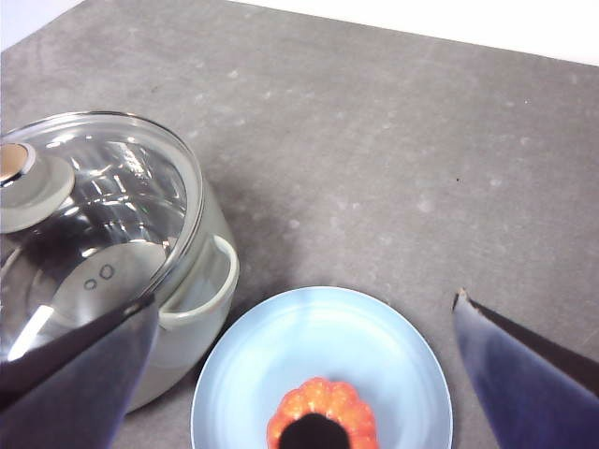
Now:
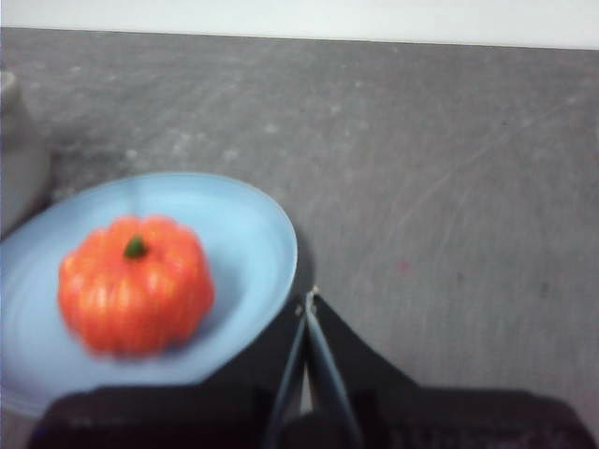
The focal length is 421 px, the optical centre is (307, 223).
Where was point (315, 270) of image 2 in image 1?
[461, 426]
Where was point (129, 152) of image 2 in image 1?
[292, 223]
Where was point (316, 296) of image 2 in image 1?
on the gripper
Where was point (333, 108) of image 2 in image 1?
[493, 182]
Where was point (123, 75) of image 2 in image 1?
[278, 91]
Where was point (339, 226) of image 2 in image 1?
hidden
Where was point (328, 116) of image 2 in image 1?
[485, 195]
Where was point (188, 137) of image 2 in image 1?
[344, 206]
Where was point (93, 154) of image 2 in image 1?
[261, 218]
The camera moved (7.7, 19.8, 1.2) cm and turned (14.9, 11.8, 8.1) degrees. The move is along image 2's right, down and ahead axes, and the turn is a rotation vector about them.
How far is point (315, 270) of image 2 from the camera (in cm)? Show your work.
Match in image 1: (461, 426)
Lens distortion: small
Corrected for the turn = (461, 426) rotated by (-14.9, -11.8, -8.1) degrees = (423, 542)
Parallax in y = 542 - 270 = 272 px
Pixels from centre = 542 - 223 = 319 px
Depth = (focal length · move down - pixels from centre · move ahead) / parallax = (421 · 19.8 - 319 · 1.2) / 272 = (8335.8 - 382.8) / 272 = 7953 / 272 = 29.2 cm
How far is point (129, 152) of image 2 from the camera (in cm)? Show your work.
Match in image 1: (292, 223)
Lens distortion: small
Corrected for the turn = (292, 223) rotated by (-14.9, -11.8, -8.1) degrees = (209, 345)
Parallax in y = 345 - 152 = 193 px
Pixels from centre = 345 - 223 = 122 px
Depth = (focal length · move down - pixels from centre · move ahead) / parallax = (421 · 19.8 - 122 · 1.2) / 193 = (8335.8 - 146.4) / 193 = 8189.4 / 193 = 42.4 cm
